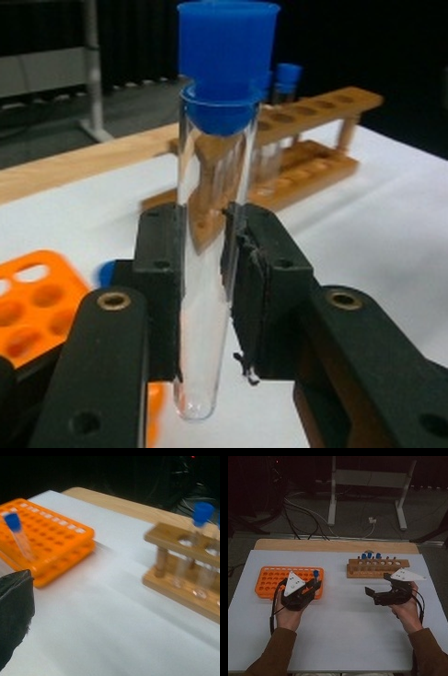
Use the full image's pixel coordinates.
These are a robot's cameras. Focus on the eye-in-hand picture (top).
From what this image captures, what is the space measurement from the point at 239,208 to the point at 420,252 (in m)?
0.332

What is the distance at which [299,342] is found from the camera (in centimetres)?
7.8

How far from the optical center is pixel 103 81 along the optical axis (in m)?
2.244

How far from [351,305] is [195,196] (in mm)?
33

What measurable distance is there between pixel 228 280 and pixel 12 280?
6.82 inches

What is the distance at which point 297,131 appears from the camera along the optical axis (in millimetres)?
341

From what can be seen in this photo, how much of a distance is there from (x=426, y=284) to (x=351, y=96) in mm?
191

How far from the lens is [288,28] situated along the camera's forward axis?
128.5 centimetres

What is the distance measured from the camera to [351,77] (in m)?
1.116

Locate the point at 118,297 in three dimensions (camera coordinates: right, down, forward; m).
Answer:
(-0.019, 0.013, 0.070)

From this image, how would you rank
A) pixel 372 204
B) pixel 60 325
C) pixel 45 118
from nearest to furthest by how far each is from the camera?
pixel 60 325 → pixel 372 204 → pixel 45 118

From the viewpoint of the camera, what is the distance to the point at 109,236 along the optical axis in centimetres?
32.6

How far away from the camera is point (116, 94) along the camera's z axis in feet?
7.628

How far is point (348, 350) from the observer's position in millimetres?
62

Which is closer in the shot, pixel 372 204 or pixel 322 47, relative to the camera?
pixel 372 204

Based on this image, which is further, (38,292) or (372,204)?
(372,204)

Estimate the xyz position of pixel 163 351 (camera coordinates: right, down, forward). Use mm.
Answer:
(-12, 26, 81)
